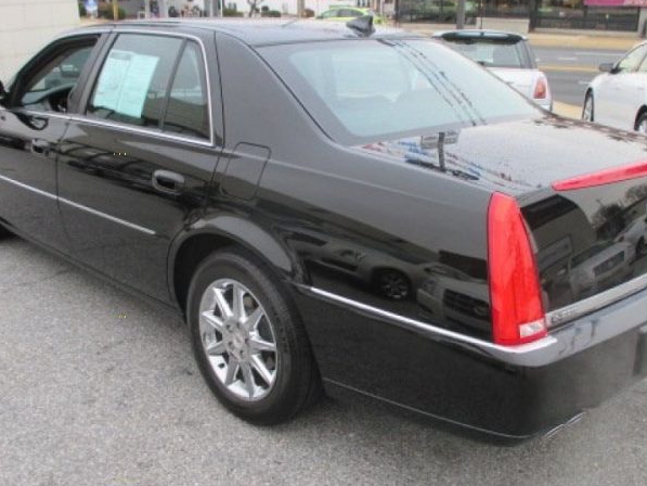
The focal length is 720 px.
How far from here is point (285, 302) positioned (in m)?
2.75

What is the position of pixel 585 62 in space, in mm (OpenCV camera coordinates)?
(8786, -6038, 24328)

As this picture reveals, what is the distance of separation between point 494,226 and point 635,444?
4.48ft

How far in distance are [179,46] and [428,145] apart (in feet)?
4.45

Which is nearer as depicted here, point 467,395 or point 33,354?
point 467,395

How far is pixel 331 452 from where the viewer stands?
2891 millimetres

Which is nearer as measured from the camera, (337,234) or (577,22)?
(337,234)

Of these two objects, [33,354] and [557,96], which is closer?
[33,354]

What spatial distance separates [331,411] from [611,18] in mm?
37987

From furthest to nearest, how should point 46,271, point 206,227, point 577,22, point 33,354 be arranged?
point 577,22 > point 46,271 > point 33,354 > point 206,227

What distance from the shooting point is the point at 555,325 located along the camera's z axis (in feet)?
7.39

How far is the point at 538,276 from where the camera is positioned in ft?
7.21

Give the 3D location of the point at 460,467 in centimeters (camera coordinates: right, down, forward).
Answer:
(53, 87, 280)

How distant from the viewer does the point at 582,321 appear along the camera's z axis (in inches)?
90.8

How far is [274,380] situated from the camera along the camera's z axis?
2880 mm

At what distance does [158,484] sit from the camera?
2.69 meters

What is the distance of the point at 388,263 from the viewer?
93.2 inches

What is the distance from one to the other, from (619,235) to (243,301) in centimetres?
145

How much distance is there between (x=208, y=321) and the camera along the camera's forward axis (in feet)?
10.3

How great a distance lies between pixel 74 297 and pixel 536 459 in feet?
9.53

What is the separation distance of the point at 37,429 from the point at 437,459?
65.7 inches

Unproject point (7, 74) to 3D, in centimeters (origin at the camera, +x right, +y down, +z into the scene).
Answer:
(-572, -305, 1324)

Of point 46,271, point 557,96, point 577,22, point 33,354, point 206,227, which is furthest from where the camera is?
point 577,22
